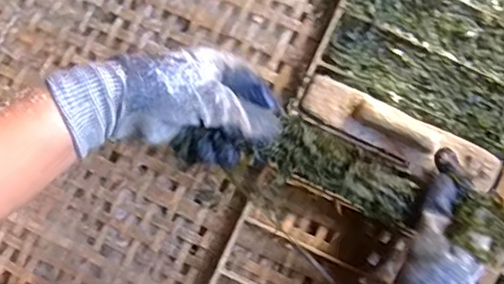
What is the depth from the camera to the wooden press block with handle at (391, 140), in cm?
54.7
